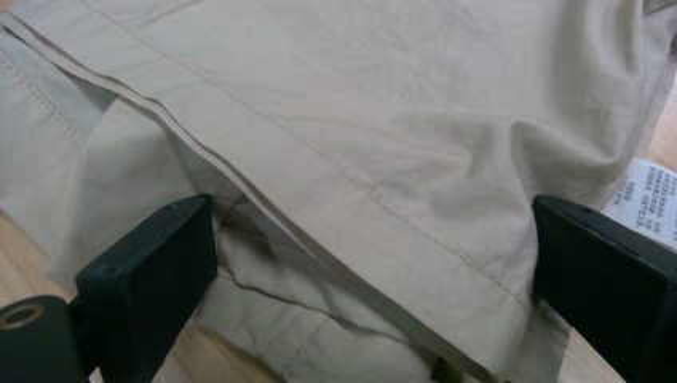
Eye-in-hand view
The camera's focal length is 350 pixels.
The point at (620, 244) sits 6.4cm from the camera.
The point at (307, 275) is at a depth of 9.0cm.
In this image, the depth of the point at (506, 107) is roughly 11.2cm.
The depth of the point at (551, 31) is 13.1cm.
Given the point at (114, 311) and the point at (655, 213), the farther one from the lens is the point at (655, 213).
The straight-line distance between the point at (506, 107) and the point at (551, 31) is 4.7cm.
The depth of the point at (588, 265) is 7.0cm.
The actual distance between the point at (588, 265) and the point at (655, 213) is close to 5.1cm.
